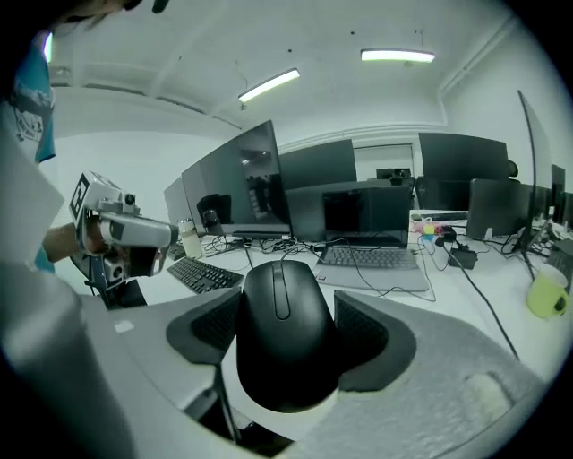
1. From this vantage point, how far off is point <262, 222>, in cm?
It's about 45.7 cm away.
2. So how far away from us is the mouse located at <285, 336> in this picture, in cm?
Roughly 7.6 cm.
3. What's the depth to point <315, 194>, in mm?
It's 527 mm away.
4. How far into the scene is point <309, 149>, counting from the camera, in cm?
It's 64.7 cm away.
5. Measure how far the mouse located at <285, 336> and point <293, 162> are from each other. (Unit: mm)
My estimate is 751 mm.
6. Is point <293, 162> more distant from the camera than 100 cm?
Nope.
